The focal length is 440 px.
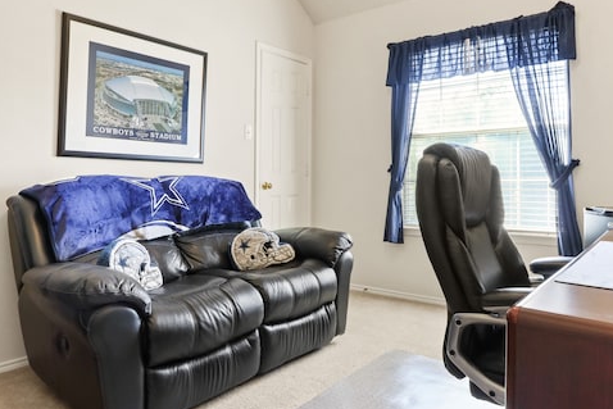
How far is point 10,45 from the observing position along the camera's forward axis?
2.36 m

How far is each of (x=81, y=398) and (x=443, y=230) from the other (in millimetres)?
1560

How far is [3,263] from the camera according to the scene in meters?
2.43

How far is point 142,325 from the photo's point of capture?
5.82 ft

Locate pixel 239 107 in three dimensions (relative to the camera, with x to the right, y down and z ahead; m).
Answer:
(-0.57, -0.83, 3.68)

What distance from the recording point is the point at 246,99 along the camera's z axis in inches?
147

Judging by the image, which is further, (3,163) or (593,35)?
(593,35)

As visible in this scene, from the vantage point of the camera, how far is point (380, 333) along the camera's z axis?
2996 mm

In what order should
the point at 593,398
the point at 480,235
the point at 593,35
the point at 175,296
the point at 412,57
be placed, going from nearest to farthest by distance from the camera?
1. the point at 593,398
2. the point at 480,235
3. the point at 175,296
4. the point at 593,35
5. the point at 412,57

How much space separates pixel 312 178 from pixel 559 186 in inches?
87.3

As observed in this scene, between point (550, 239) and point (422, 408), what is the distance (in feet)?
6.17

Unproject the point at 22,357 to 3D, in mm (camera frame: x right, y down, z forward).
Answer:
(-1609, 860, 2520)

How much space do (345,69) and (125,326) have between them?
10.8ft

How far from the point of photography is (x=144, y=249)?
2377 millimetres

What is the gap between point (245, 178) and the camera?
12.3 feet

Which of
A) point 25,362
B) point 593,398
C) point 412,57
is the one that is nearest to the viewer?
point 593,398

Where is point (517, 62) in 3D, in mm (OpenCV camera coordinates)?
(1576, -1067, 3232)

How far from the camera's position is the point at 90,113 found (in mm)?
2701

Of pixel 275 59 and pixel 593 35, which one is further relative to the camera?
pixel 275 59

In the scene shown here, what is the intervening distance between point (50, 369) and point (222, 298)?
82 cm

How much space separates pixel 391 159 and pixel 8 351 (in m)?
3.10

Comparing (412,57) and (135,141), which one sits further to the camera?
(412,57)

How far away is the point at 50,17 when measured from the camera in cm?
250
